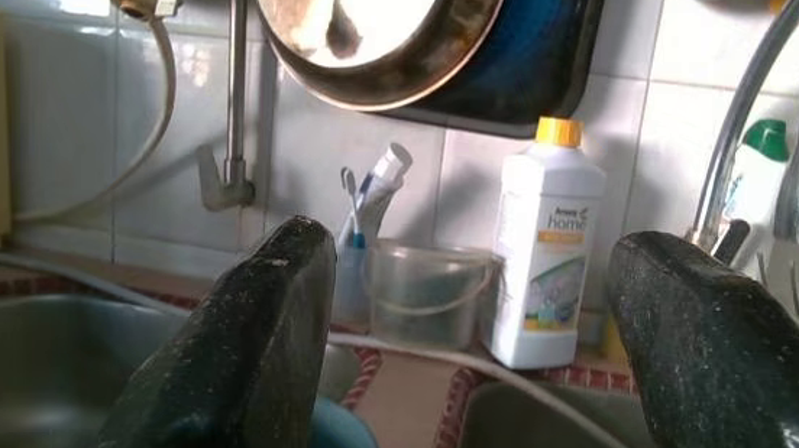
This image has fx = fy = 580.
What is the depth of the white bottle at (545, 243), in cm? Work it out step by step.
Actual span ≈ 22.6 cm
Opposite edges: (531, 367), (560, 120)
Span in the image = sqrt((560 - 531)^2 + (367 - 120)^2) = 249 px
Depth = focal length * actual span / span in the image = 580 * 22.6 / 249 = 52.6 cm
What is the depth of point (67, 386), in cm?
60.8
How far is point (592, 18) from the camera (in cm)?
53.7
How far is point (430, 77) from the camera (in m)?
0.541
